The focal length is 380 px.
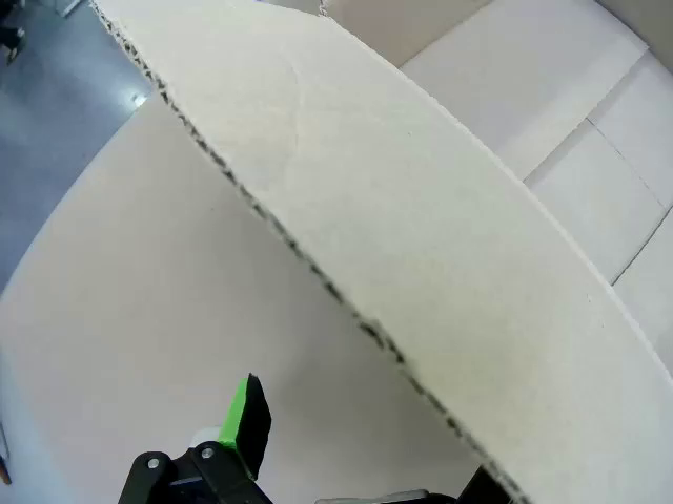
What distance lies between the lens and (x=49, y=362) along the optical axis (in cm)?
30.5

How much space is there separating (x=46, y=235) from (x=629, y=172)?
0.533m

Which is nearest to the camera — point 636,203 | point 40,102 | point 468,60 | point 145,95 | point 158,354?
point 636,203

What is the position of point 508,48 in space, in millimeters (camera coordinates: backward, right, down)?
(-244, 136, -162)

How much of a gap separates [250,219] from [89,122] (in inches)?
72.43

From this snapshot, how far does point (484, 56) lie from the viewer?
24.8 centimetres

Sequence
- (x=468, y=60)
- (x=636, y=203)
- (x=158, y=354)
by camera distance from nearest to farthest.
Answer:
1. (x=636, y=203)
2. (x=468, y=60)
3. (x=158, y=354)

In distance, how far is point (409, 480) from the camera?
226 millimetres

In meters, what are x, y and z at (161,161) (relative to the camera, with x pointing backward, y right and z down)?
(-0.296, -0.147, -0.082)

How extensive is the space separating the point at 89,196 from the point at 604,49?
0.484 metres

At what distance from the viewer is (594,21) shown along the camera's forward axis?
0.231 meters

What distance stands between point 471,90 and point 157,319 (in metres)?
0.297

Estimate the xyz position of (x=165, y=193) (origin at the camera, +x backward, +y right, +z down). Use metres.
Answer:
(-0.291, -0.139, -0.052)

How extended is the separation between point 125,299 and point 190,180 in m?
0.116

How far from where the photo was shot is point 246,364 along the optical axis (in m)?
0.260

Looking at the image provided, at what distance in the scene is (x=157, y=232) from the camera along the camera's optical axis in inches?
11.37

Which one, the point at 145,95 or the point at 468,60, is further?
the point at 145,95

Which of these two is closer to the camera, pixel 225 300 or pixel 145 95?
pixel 225 300

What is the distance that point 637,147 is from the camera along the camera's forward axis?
0.215 metres

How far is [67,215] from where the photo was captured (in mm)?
317

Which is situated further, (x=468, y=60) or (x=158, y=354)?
(x=158, y=354)

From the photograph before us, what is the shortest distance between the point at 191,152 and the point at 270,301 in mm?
141

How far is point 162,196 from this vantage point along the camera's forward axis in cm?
29.2
